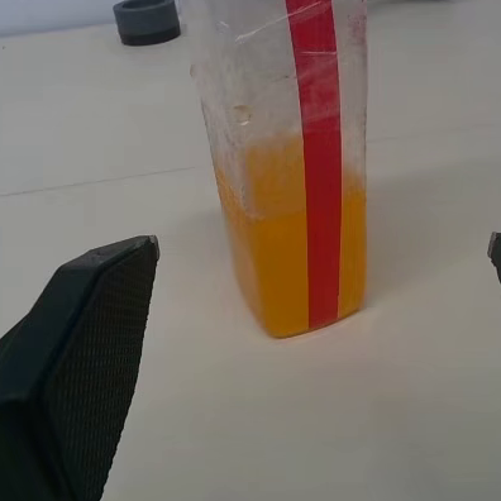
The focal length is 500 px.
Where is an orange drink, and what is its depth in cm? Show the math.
Pixel: (289, 246)
Edges: (204, 120), (366, 119)
Span in the image = √((366 − 204)² + (120 − 119)²) = 162 px
Actual span ≈ 5.1 cm
Distance from the camera = focal length × actual span / span in the image = 500 × 5.1 / 162 = 15.7 cm
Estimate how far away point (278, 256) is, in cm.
16.5
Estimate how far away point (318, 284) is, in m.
0.175
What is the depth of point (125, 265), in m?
0.084
